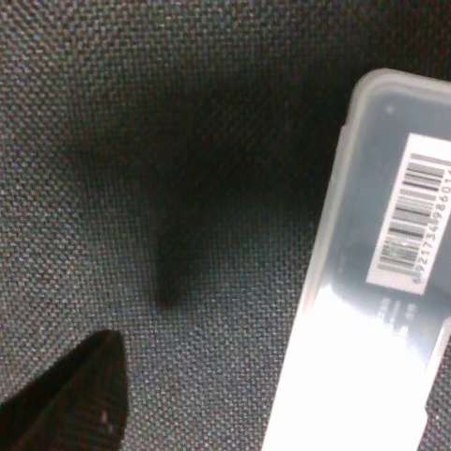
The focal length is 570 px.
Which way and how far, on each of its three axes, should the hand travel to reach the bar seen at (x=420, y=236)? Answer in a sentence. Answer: The bar seen at (x=420, y=236) is 28 millimetres right, 26 millimetres up and 11 millimetres forward.
